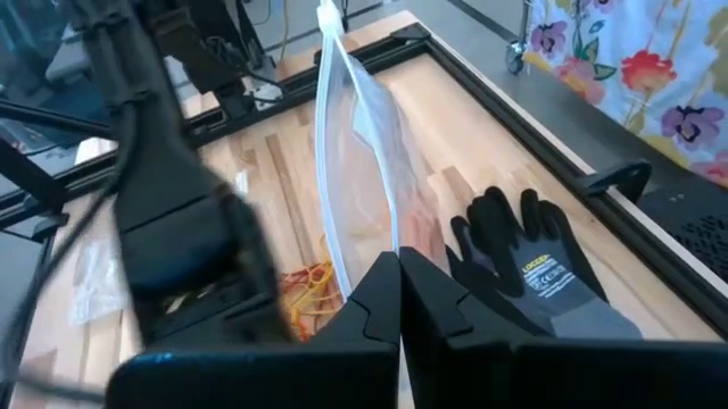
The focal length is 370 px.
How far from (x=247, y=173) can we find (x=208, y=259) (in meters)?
0.409

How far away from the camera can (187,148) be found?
238mm

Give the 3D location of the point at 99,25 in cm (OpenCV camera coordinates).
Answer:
(-18.4, -12.6, 25.6)

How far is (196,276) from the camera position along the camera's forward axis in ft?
0.689

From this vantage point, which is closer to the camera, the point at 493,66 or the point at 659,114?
the point at 659,114

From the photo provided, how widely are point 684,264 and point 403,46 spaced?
0.551m

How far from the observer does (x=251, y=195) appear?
0.563 metres

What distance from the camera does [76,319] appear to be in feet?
1.620

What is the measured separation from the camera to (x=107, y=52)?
251mm

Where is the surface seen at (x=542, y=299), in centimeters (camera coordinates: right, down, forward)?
(17.8, 9.4, 36.2)

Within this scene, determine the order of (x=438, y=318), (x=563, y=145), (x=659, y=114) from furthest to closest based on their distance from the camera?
(x=659, y=114)
(x=563, y=145)
(x=438, y=318)

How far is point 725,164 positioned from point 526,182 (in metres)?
0.969

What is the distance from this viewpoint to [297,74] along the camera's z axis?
2.352ft

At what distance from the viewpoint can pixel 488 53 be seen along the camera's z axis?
77.47 inches

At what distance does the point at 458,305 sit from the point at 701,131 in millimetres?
1366

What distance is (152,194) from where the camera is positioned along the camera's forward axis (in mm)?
221

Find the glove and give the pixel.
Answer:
(535, 273)
